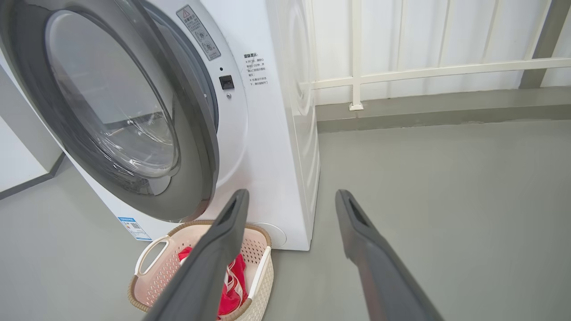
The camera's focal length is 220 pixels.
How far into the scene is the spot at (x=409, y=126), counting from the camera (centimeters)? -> roughly 111.9 cm
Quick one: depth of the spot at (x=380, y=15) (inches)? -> roughly 41.3 in
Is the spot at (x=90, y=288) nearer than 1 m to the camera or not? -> yes
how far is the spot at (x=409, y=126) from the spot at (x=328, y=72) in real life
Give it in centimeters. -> roughly 53.0 cm
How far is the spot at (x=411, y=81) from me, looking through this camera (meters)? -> roughly 1.237 m
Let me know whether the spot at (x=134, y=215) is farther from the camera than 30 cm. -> yes
